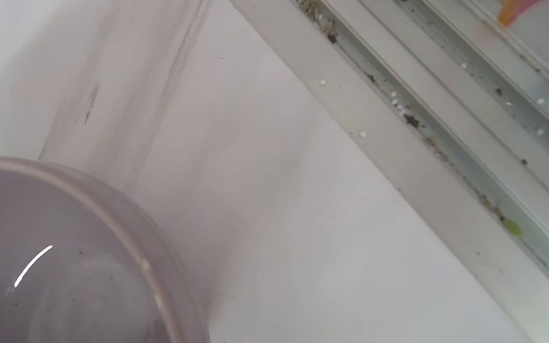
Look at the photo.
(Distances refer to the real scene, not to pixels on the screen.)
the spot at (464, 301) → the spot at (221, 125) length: 97 millimeters
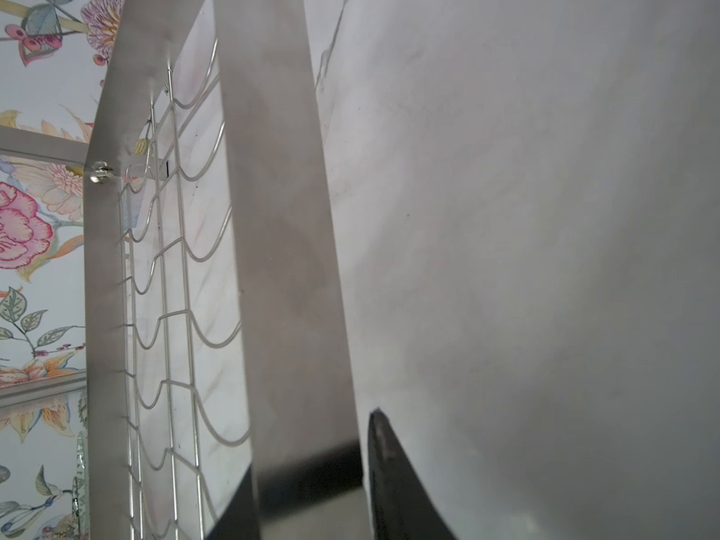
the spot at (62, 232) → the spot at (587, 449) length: 589 millimeters
